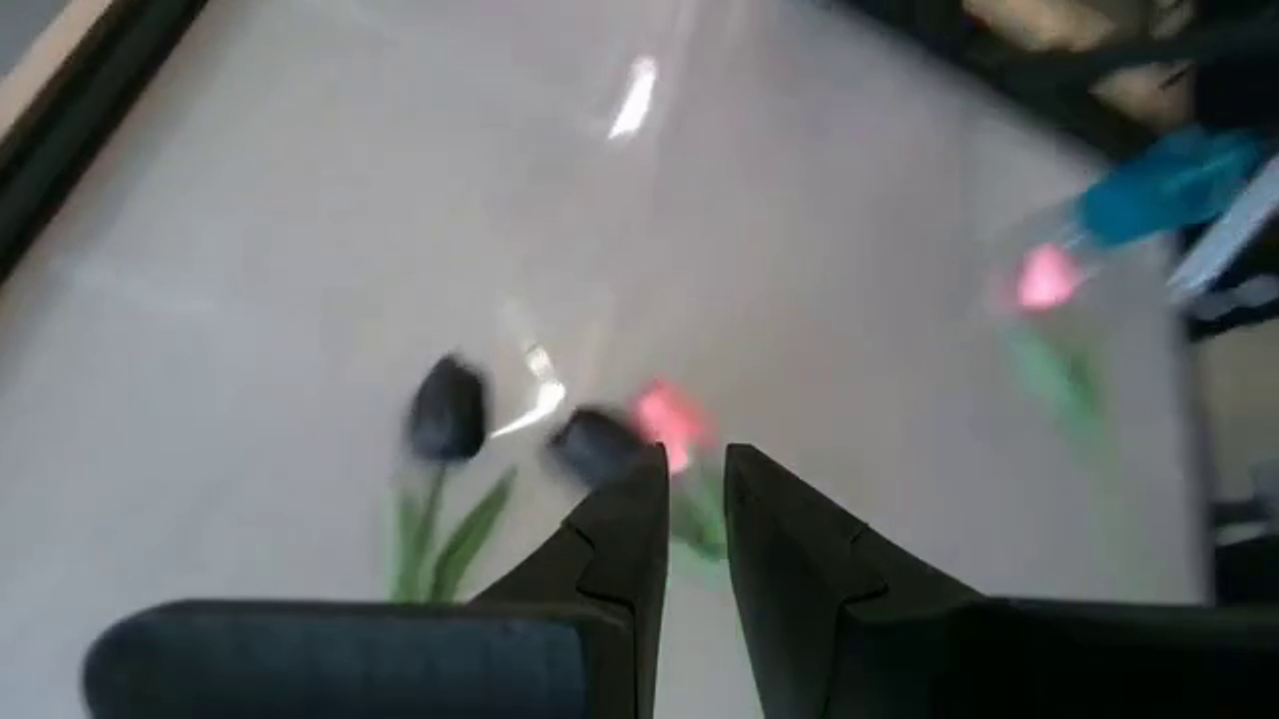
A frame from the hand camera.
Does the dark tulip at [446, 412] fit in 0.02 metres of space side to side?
Nope
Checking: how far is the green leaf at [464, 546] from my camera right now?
Roughly 0.290 metres
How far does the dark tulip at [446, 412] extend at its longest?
Roughly 0.045 metres
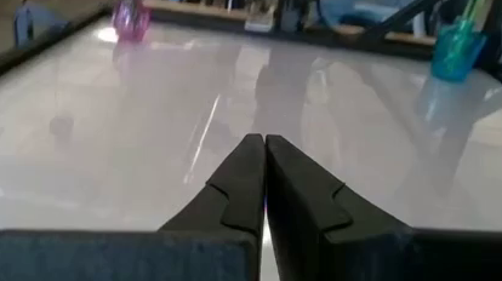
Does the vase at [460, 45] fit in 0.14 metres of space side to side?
Yep
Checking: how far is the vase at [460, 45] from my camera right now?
Roughly 0.612 metres
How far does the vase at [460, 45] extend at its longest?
Roughly 0.100 metres
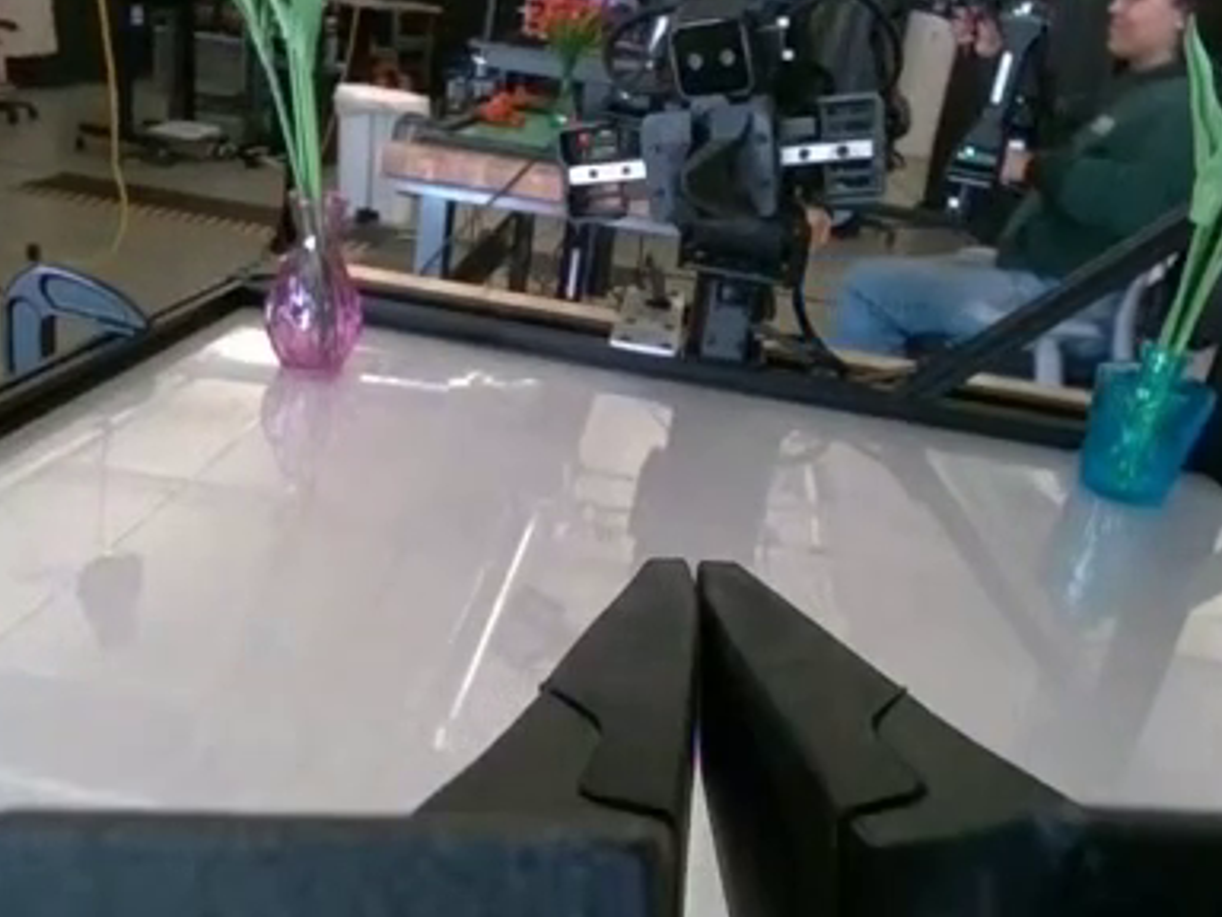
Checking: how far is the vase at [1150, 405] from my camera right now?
Roughly 0.636 metres
